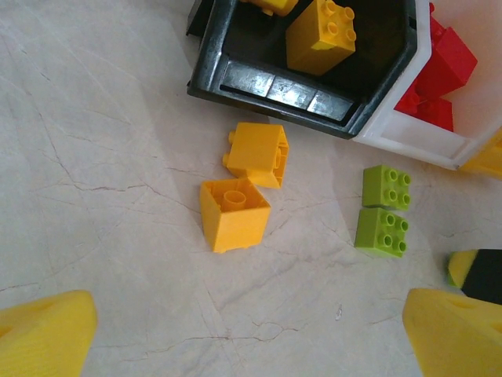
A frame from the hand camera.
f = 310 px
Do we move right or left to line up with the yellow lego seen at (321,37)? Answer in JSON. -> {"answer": "right"}
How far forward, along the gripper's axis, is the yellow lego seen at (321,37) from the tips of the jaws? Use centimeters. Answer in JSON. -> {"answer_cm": 15.3}
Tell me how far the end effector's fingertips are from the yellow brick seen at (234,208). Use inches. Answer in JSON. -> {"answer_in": 3.4}
